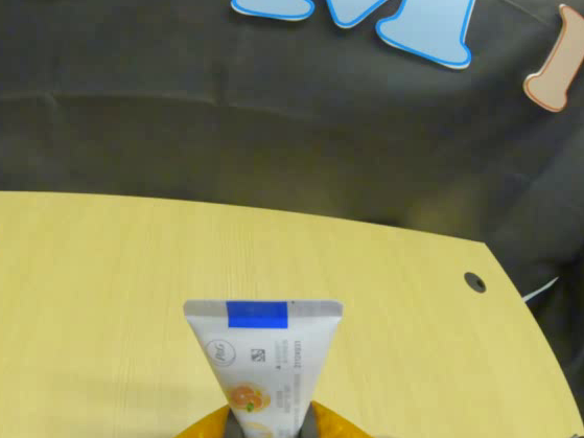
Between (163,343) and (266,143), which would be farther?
(266,143)

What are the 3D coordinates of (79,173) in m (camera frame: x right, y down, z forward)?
(-0.389, -0.114, 0.523)

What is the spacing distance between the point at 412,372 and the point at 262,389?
37.4 centimetres

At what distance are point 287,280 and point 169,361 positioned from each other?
0.703 ft

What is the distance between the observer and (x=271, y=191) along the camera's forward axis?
24.19 inches

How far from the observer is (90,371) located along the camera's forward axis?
0.858ft

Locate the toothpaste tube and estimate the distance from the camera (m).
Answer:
(264, 361), 0.089 m

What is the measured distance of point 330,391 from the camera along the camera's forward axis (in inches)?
12.92

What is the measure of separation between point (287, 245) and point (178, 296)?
210 mm

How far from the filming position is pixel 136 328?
0.327m

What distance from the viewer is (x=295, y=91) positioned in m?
0.517

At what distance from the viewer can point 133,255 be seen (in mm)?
420

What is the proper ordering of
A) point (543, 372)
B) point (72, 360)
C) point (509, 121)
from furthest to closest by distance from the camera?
point (509, 121) > point (543, 372) > point (72, 360)

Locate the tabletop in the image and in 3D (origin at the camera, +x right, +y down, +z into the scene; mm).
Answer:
[41,327], at (-287, 129, 279)

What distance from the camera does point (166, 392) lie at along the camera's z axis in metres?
0.274

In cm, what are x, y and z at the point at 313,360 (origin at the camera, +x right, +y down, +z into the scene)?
(0.7, 4.8, 9.2)

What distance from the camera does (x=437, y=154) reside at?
0.612 meters

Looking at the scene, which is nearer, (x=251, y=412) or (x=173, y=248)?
(x=251, y=412)

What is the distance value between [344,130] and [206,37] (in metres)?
0.296
